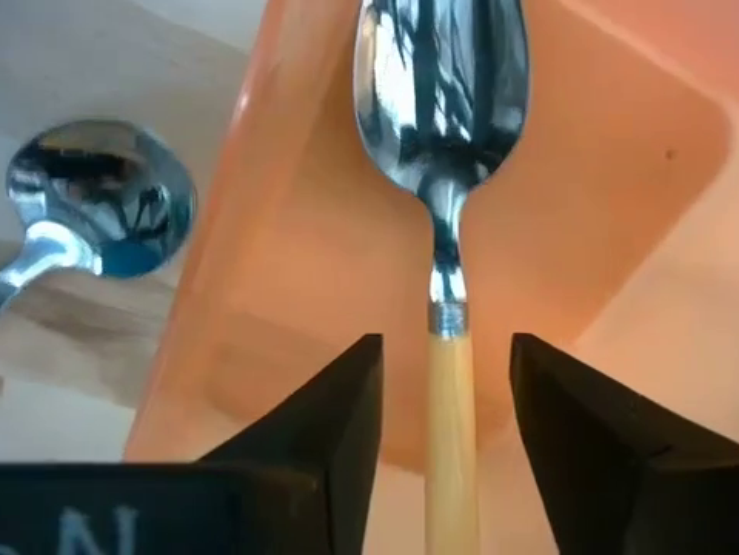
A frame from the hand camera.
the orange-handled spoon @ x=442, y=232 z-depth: 120 mm
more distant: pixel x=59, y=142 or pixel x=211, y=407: pixel x=211, y=407
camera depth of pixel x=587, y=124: 130 mm
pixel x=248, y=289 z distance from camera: 160 mm
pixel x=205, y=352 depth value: 174 mm
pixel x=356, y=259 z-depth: 153 mm
